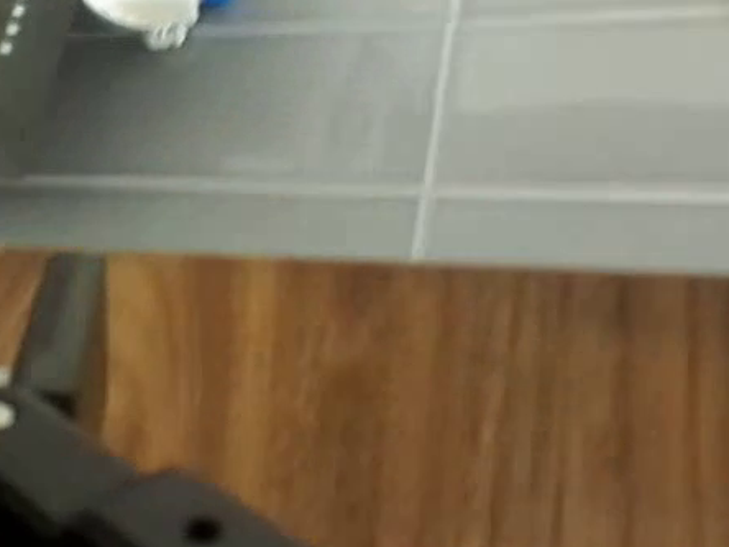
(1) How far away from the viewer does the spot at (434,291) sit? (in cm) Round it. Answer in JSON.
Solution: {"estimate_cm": 22}
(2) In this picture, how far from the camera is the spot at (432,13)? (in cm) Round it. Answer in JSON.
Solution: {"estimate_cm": 69}
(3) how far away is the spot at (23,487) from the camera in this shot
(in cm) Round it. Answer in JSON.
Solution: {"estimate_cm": 10}
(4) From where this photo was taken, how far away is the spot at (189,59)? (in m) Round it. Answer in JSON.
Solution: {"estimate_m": 0.72}
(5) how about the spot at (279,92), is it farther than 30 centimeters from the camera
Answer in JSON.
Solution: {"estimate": true}
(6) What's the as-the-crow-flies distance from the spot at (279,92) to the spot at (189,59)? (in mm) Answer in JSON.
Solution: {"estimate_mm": 67}
